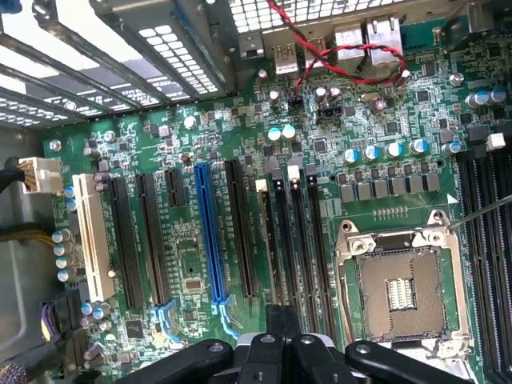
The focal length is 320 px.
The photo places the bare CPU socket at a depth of 7.9in.
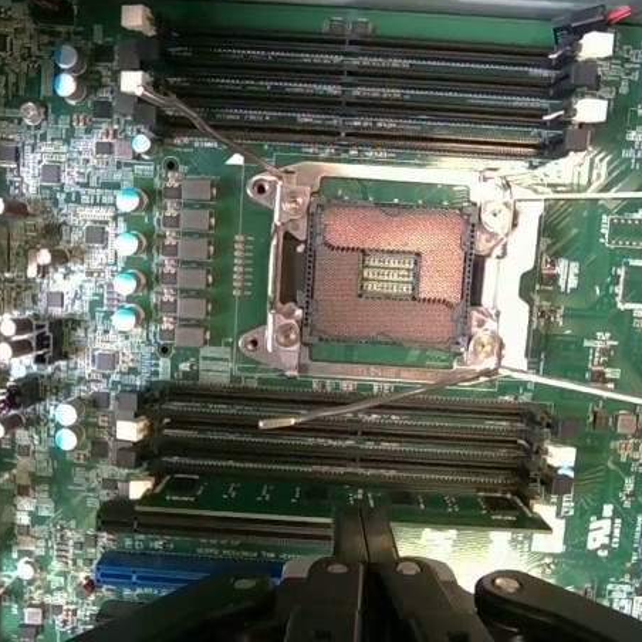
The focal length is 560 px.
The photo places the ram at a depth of 7.6in.
